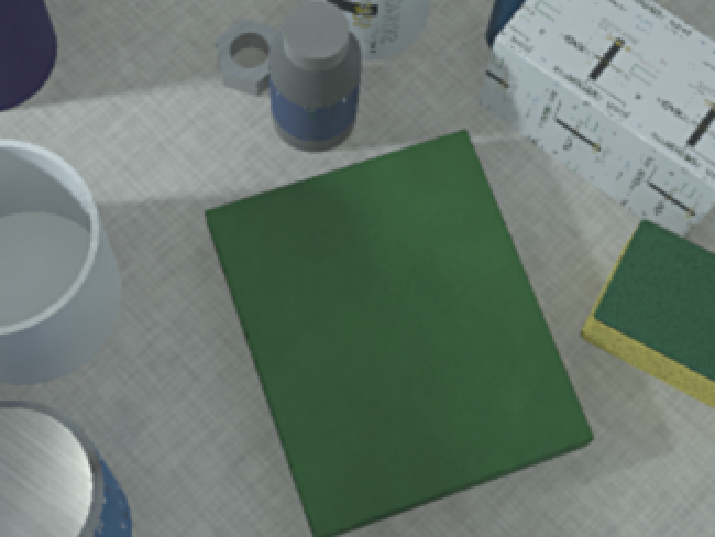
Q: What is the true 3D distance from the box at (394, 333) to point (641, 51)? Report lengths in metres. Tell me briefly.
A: Somewhere around 0.176 m.
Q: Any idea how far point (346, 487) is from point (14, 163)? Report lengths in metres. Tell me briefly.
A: Approximately 0.209 m.
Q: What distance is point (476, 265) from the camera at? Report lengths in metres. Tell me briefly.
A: Estimated at 0.682 m.
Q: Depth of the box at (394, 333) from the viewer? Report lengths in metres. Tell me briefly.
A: 0.670 m.
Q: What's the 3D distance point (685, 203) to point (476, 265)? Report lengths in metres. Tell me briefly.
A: Around 0.103 m.
